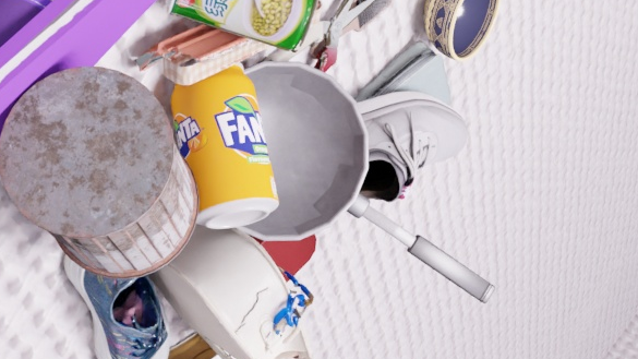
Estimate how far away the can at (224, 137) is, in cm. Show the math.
Opposite edges: (207, 77), (241, 226)
Real span ≈ 13.9 cm
Span in the image = √((241 - 207)² + (226 - 77)²) = 153 px
Focal length ≈ 1000 px
Distance from the camera = focal length × real span / span in the image = 1000 × 13.9 / 153 = 90.8 cm
